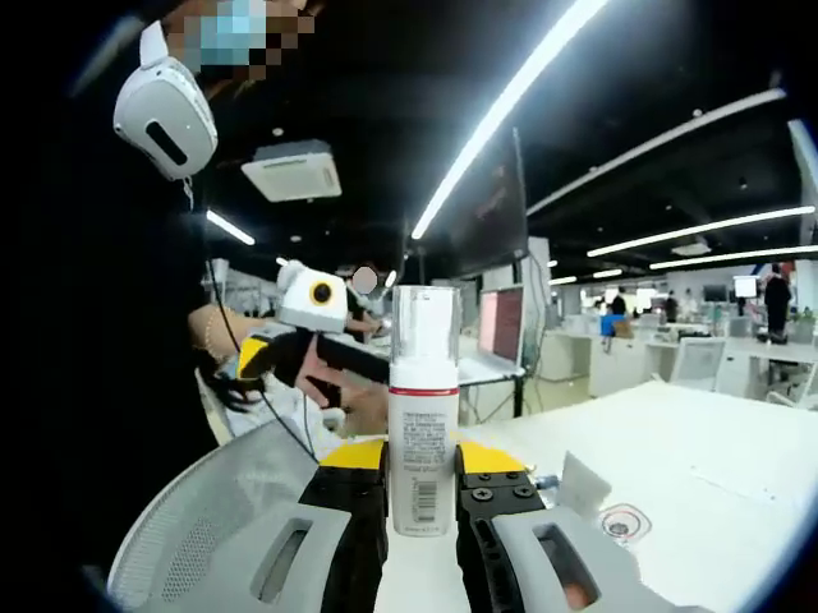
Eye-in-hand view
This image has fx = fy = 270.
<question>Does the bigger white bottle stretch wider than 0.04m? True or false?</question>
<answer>false</answer>
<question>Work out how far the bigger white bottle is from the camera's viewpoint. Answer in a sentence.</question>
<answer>The bigger white bottle sits about 0.102m away.</answer>
